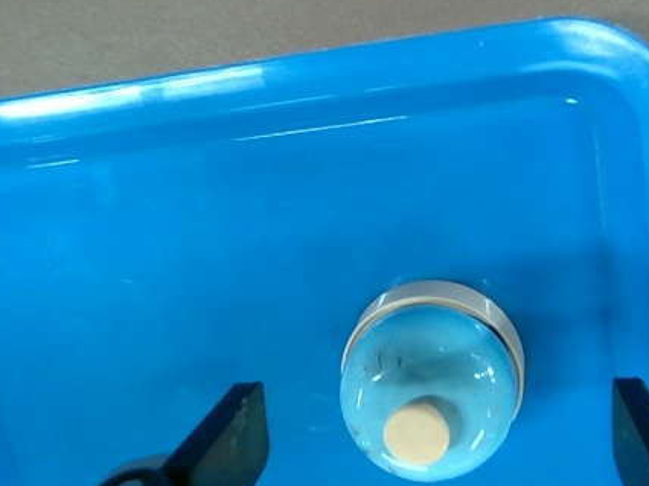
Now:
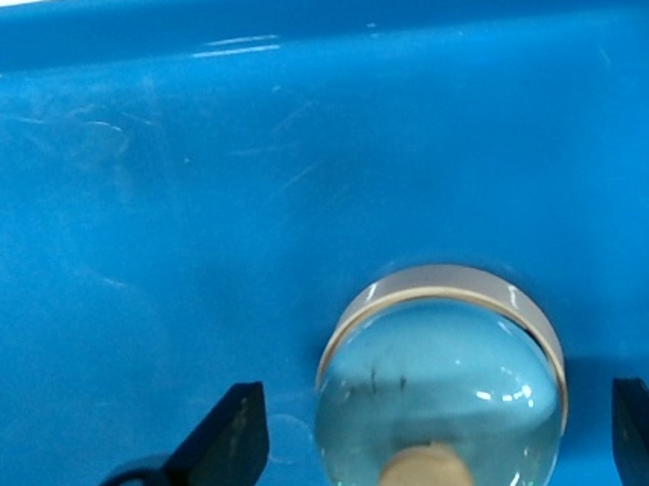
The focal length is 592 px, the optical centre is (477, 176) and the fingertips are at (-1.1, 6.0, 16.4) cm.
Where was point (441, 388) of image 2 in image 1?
[427, 366]
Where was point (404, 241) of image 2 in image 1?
[403, 263]
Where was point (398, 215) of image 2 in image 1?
[398, 245]
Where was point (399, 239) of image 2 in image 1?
[400, 262]
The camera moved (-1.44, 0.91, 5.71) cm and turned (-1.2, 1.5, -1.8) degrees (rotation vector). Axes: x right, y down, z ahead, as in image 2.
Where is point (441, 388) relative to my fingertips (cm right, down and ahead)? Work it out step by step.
In image 1: (427, 366)
Lens distortion: small
With the camera's turn undone = (427, 366) rotated by (1.2, -1.5, 1.8) degrees = (406, 351)
Disparity in y = 351 − 388 = -37 px
Pixels from centre = 351 − 176 = 175 px
Depth = (focal length × move down − pixels from centre × move ahead) ÷ disparity = (592 × 0.91 − 175 × 5.71) ÷ (-37) = (538.72 − 999.25) ÷ (-37) = -460.53 ÷ (-37) = 12.4 cm
Right of the camera = (x − centre x) × depth ÷ focal length = (441 − 477) × 12.4 ÷ 592 = -0.8 cm
Down from the camera = (y − centre y) × depth ÷ focal length = (388 − 176) × 12.4 ÷ 592 = 4.4 cm
Offset = (right, down, depth) − fingertips = (-0.8, 4.4, 12.4) − (-1.1, 6.0, 16.4) = (0.3, -1.6, -4.0) cm
Would closing now pinch that exact spot? no
